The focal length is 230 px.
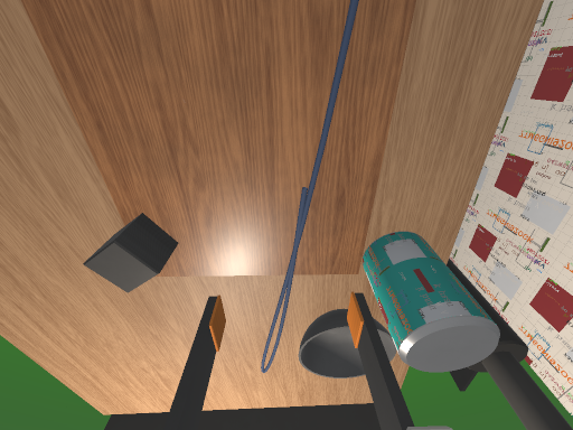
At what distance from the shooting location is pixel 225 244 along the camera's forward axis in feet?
0.854

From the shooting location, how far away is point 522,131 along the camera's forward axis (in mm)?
503

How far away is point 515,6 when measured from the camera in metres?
0.155

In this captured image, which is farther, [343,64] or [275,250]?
[275,250]

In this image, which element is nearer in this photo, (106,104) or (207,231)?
(106,104)

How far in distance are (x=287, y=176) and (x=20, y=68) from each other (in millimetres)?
219

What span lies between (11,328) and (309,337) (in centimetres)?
44.6

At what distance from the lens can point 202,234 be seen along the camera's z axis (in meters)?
0.253

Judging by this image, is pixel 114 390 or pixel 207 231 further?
pixel 114 390

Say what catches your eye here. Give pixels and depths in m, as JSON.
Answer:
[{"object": "can", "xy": [426, 306], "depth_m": 0.173}, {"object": "bowl", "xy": [336, 346], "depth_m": 0.350}, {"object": "cube", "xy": [133, 254], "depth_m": 0.206}]

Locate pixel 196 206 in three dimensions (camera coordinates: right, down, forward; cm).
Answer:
(-9.2, -0.9, 23.4)

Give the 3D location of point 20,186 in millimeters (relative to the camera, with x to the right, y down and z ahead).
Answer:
(-259, -28, 223)

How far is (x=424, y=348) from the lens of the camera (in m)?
0.174

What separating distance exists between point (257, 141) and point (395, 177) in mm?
134

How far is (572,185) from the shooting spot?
420mm

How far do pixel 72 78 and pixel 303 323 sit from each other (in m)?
0.364

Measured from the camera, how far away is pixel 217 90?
180 mm

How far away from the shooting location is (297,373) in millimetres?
419
